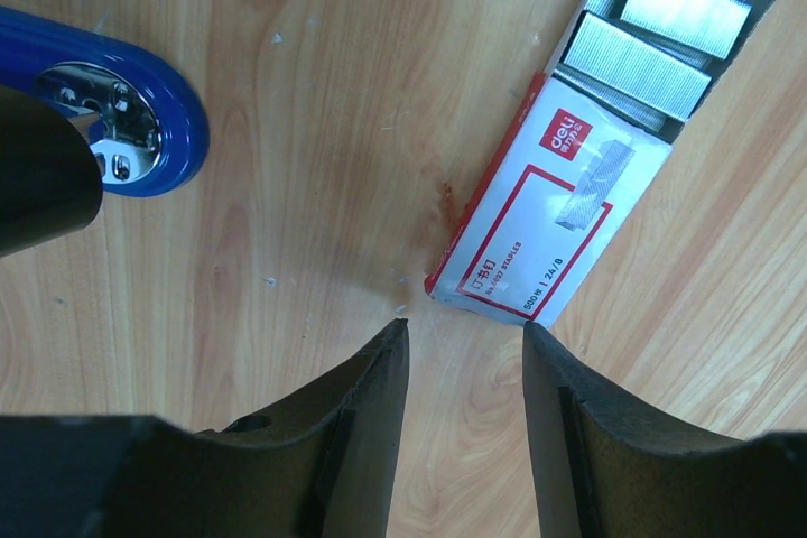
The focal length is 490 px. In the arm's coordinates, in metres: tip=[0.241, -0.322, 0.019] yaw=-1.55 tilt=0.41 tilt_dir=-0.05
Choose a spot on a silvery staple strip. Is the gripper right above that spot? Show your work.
Silvery staple strip: pixel (604, 173)
Going straight down, the gripper lands at: (464, 312)
Gap right in the picture ≈ 0.036 m
Gap up in the picture ≈ 0.050 m
Picture right, in the arm's axes = (cos(yaw), sin(yaw)) = (cos(-1.55), sin(-1.55)) = (0.021, -1.000)
Picture up, in the arm's axes = (-sin(yaw), cos(yaw)) = (1.000, 0.021)
Move = gap right · picture right + gap up · picture up = 0.036 · (0.021, -1.000) + 0.050 · (1.000, 0.021) = (0.051, -0.035) m
New position = tip + move = (0.241, -0.322) + (0.051, -0.035) = (0.292, -0.357) m
Distance to move = √(0.051² + (-0.035)²) = 0.062 m
Lined up (within 0.02 m)? 0.062 ≥ 0.02, so no
